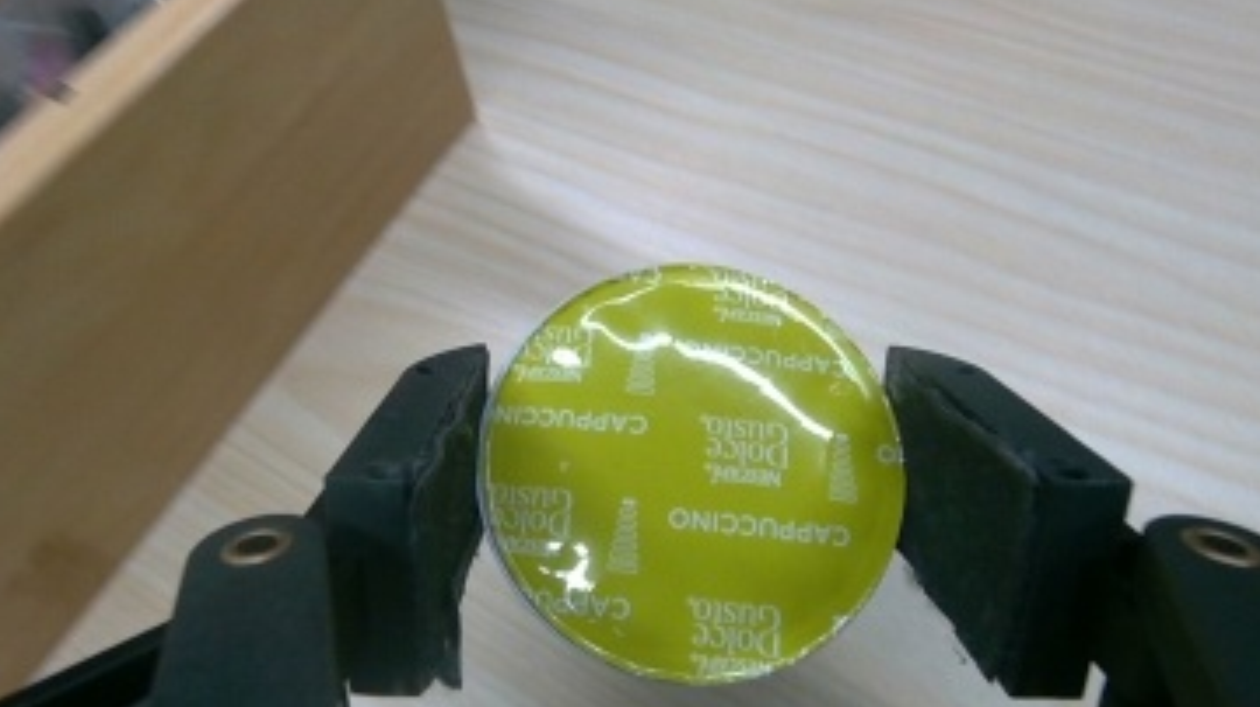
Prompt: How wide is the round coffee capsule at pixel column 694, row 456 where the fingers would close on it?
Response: 4.5 centimeters

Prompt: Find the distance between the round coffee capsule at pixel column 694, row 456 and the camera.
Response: 8.1 centimeters

